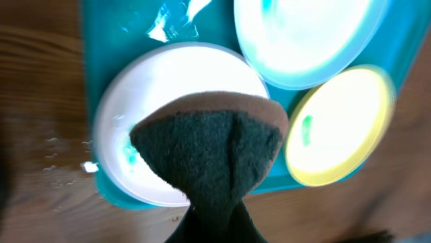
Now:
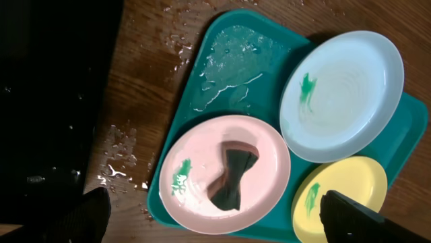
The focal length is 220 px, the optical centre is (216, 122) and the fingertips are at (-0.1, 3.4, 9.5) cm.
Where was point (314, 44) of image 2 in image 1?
out of view
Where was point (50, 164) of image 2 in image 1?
out of view
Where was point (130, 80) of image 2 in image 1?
[4, 33]
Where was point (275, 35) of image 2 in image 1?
out of view
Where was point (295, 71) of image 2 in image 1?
out of view
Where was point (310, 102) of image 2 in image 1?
[277, 11]
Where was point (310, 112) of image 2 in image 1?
[279, 26]
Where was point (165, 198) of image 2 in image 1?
[120, 178]
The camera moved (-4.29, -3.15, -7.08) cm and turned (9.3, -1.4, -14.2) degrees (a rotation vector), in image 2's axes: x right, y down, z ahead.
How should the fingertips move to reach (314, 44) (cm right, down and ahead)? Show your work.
In image 1: out of view, so can't triangulate
Depth by eye ≈ 28.4 cm
Right of the camera ≈ 12.8 cm
Down from the camera ≈ -10.1 cm
From the fingertips = (right, down, depth) - fingertips = (12.8, -10.1, 28.4) - (-0.1, 3.4, 9.5) = (12.9, -13.5, 18.9) cm
Would closing now pinch that exact spot? no
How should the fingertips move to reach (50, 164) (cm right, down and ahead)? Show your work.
In image 1: out of view, so can't triangulate
Depth by eye ≈ 25.8 cm
Right of the camera ≈ -19.9 cm
Down from the camera ≈ 5.0 cm
From the fingertips = (right, down, depth) - fingertips = (-19.9, 5.0, 25.8) - (-0.1, 3.4, 9.5) = (-19.8, 1.6, 16.3) cm
Would closing now pinch that exact spot? no
